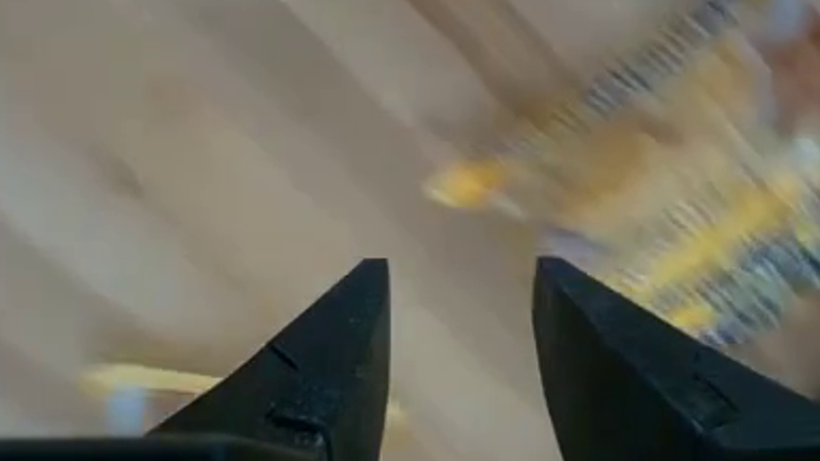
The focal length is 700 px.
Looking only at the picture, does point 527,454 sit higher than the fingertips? No.
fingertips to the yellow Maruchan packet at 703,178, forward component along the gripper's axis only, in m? Approximately 0.113 m.
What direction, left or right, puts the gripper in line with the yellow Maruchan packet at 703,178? Right.
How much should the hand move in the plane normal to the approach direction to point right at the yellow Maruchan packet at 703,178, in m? 0.084 m right, then 0.022 m down.
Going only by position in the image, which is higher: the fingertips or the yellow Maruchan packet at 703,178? The yellow Maruchan packet at 703,178.
